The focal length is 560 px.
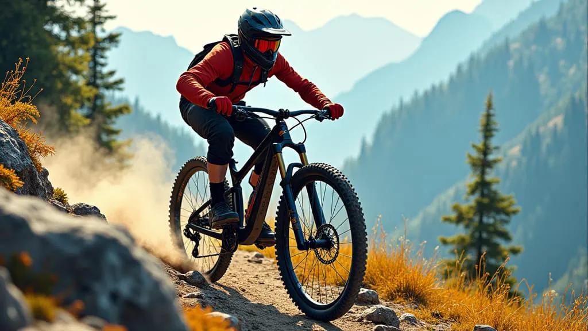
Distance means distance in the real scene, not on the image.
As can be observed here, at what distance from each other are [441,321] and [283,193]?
8.46 ft

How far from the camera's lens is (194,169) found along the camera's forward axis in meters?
7.08

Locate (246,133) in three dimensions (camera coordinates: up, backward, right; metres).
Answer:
(0.35, -6.14, -0.52)

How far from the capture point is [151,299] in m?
2.20

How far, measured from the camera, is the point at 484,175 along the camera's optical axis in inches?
1286

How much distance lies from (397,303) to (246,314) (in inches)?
94.1

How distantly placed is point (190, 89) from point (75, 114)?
2724 cm

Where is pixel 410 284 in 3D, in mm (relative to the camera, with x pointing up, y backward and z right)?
(-1506, -7125, 1477)

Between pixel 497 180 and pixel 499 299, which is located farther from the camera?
pixel 497 180

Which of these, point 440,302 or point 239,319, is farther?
point 440,302

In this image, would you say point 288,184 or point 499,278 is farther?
point 499,278

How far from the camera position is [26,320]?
6.25 ft

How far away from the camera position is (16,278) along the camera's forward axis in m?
2.10

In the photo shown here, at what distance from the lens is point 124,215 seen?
970 centimetres

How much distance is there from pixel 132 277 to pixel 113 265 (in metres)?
0.09

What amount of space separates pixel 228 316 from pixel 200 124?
8.45 ft

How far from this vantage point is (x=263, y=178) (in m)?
5.57

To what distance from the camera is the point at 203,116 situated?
18.9 feet

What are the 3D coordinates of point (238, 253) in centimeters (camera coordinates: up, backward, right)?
(-142, -913, -91)

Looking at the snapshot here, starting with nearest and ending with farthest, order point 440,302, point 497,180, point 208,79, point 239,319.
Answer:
point 239,319
point 208,79
point 440,302
point 497,180

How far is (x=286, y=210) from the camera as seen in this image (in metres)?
5.38

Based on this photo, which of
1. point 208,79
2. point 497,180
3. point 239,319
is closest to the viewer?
point 239,319

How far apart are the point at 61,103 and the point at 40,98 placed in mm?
2251
